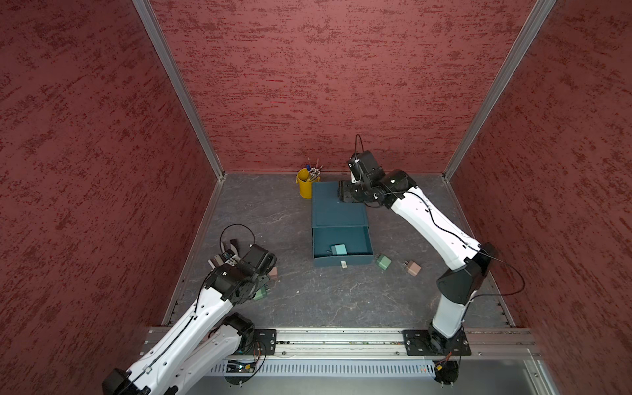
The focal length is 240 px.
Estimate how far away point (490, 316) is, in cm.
81.6
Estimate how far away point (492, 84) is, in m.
0.907
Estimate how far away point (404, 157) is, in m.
1.197
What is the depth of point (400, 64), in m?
0.849
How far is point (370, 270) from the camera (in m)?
0.911
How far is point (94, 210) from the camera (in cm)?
58.2
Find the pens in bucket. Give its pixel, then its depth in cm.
(315, 172), 100.4 cm
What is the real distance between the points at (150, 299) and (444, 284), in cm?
88.0
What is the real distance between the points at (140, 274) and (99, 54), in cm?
60.9
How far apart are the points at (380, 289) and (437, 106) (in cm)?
76.7
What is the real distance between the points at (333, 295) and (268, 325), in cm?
23.9
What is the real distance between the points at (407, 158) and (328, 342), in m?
0.886
